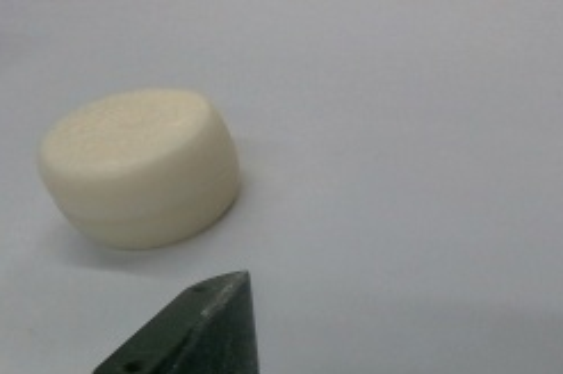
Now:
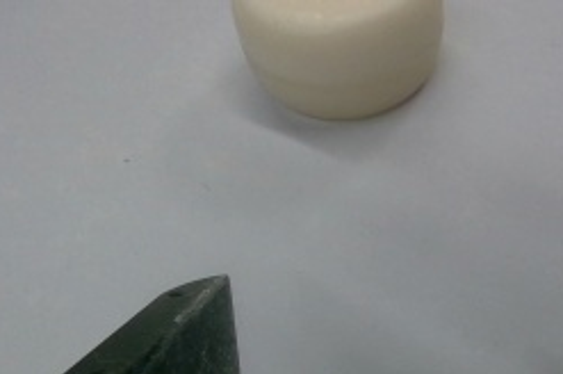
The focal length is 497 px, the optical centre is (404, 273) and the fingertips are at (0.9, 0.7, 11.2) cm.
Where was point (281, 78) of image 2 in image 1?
[96, 221]
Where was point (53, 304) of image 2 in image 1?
out of view
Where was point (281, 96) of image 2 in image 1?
[102, 238]
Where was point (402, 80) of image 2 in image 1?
[211, 198]
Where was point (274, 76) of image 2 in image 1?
[89, 221]
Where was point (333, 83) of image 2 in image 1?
[144, 213]
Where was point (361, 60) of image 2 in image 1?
[164, 189]
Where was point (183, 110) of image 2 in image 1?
[4, 272]
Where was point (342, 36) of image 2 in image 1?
[142, 173]
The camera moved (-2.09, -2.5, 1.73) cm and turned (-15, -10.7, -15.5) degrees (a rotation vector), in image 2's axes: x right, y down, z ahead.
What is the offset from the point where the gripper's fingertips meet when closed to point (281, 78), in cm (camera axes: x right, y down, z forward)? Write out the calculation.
In image 1: (96, 221)
Lens distortion: small
With the camera's turn undone = (96, 221) rotated by (15, 10.7, 15.5) degrees = (234, 25)
Disparity in y = 25 - 78 = -53 px
Pixels from centre = 25 - 273 = -248 px
Depth = (focal length * move down - pixels from centre * move ahead) / disparity = (497 * (-2.5) - (-248) * 1.73) / (-53) = (-1242.5 - (-429.04)) / (-53) = -813.46 / (-53) = 15.3 cm
Right of the camera = (x - centre x) * depth / focal length = (281 - 404) * 15.3 / 497 = -3.8 cm
Down from the camera = (y - centre y) * depth / focal length = (78 - 273) * 15.3 / 497 = -6.0 cm
From the fingertips = (right, down, depth) - fingertips = (-3.8, -6.0, 15.3) - (0.9, 0.7, 11.2) = (-4.7, -6.7, 4.1) cm
Between the fingers? no
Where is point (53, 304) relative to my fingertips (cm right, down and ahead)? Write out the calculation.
In image 1: out of view, so can't triangulate
Depth: about 13.6 cm
Right of the camera = (x - centre x) * depth / focal length = (53 - 404) * 13.6 / 497 = -9.6 cm
Down from the camera = (y - centre y) * depth / focal length = (304 - 273) * 13.6 / 497 = 0.8 cm
From the fingertips = (right, down, depth) - fingertips = (-9.6, 0.8, 13.6) - (0.9, 0.7, 11.2) = (-10.5, 0.1, 2.4) cm
Between the fingers? no
